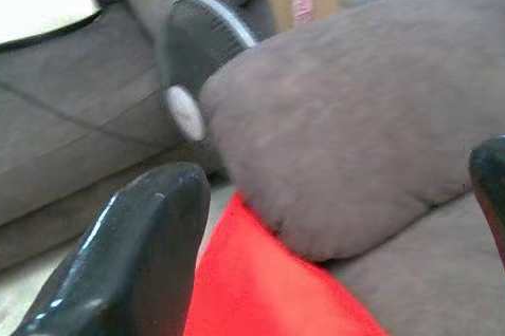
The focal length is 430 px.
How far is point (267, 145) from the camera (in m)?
0.423
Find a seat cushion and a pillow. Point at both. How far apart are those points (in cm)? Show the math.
Seat cushion: pixel (58, 113), depth ≈ 86.0 cm
Pillow: pixel (348, 122), depth ≈ 42.1 cm
Offset across the image ≈ 53.4 cm
Depth offset = 86.0 − 42.1 = 43.9 cm
Total distance = √(offset across the image² + depth offset²) = √(53.4² + 43.9²) = 69.1 cm
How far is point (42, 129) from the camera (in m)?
0.856
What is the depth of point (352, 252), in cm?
44.2
